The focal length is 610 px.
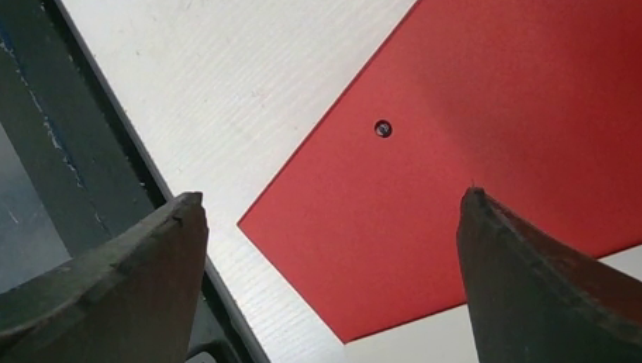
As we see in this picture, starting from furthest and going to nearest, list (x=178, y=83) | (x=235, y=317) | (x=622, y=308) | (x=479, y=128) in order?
(x=235, y=317) > (x=178, y=83) > (x=479, y=128) > (x=622, y=308)

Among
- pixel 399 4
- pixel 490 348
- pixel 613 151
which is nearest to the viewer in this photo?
pixel 490 348

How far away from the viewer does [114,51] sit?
0.395 meters

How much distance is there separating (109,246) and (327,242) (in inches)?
8.14

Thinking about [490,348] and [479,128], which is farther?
[479,128]

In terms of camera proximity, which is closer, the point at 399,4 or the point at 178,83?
the point at 399,4

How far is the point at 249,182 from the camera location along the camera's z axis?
1.156 feet

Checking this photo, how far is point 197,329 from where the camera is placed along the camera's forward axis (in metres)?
0.425

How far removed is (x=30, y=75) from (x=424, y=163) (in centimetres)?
34.5

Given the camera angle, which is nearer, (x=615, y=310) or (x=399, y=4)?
(x=615, y=310)

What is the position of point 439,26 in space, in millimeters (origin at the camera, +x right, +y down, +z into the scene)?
(47, -61, 234)

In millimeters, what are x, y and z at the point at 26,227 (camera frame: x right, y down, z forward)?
(-258, 39, 542)

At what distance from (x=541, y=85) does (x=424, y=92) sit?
0.156ft

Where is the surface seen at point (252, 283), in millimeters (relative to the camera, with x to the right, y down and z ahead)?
(-41, 61, 375)

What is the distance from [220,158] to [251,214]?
0.049m

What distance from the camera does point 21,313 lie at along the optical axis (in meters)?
0.079

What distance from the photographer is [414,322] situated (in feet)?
0.968

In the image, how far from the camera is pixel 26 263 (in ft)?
1.841

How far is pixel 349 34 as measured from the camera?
0.282 metres

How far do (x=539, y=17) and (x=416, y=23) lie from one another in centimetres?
4.9

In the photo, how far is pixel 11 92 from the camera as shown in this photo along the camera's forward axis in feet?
1.604

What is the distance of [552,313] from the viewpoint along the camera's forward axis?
0.278ft

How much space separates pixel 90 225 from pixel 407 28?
326 mm
